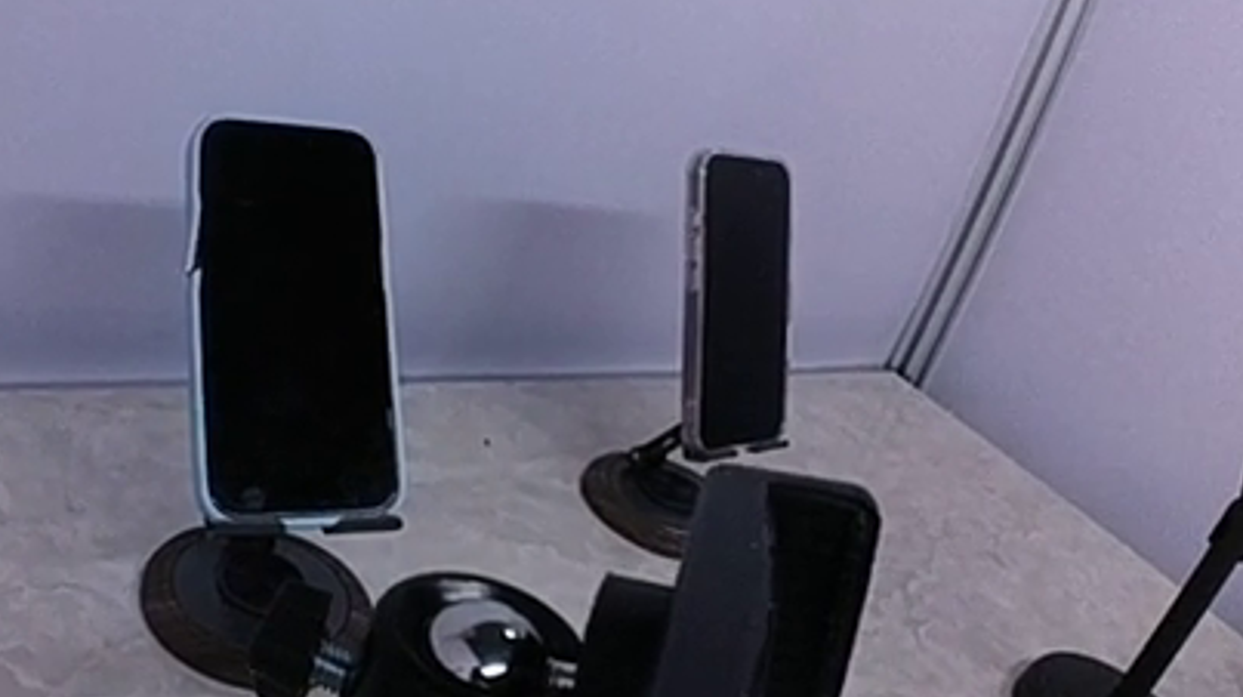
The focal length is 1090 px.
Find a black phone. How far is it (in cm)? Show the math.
Position in the image: (285, 272)
Edge pixels: (284, 124), (301, 525)
Size in pixels = sqrt((301 - 284)^2 + (525 - 124)^2) = 401 px
Actual size: about 14.5 cm
Distance from the camera = focal length * actual size / size in pixels = 1090 * 14.5 / 401 = 39.4 cm
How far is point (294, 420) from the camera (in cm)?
36.7
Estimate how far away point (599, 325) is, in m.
0.73
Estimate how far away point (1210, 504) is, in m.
0.78
